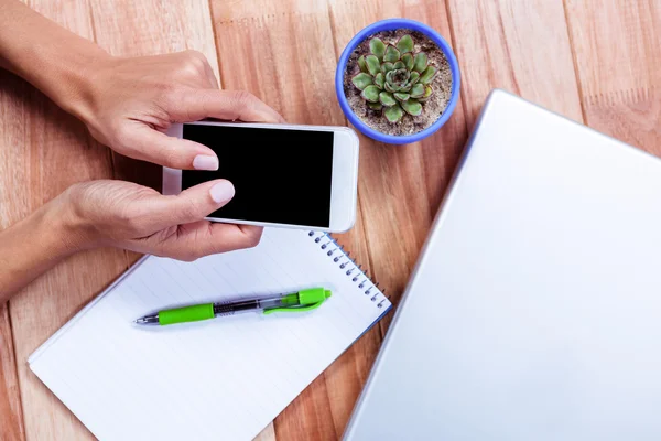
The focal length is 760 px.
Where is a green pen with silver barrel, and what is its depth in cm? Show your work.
Pixel: (239, 305)
Opposite edges: (136, 321), (329, 294)
Size in the image = √((329 - 136)² + (321 - 294)²) = 195 px
Actual size ≈ 14.0 cm
Distance from the camera = focal length · actual size / size in the image = 760 · 14.0 / 195 = 54.6 cm
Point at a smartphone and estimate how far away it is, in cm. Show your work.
Pixel: (278, 172)
Opposite edges: (165, 168), (357, 185)
Size in the image = √((357 - 165)² + (185 - 168)²) = 193 px
Actual size ≈ 12.1 cm
Distance from the camera = focal length · actual size / size in the image = 760 · 12.1 / 193 = 47.6 cm
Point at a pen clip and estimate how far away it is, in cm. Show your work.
Pixel: (295, 308)
Opposite edges: (264, 312), (323, 302)
Size in the image = √((323 - 264)² + (312 - 302)²) = 60 px
Actual size ≈ 4.2 cm
Distance from the camera = focal length · actual size / size in the image = 760 · 4.2 / 60 = 53.2 cm
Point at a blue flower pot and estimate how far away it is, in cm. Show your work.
Pixel: (392, 28)
Opposite edges: (380, 141), (413, 20)
Size in the image = √((413 - 380)² + (141 - 20)²) = 125 px
Actual size ≈ 8.2 cm
Distance from the camera = focal length · actual size / size in the image = 760 · 8.2 / 125 = 49.9 cm
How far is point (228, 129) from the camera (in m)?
0.486
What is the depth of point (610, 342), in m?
0.474
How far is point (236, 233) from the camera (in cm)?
49.7
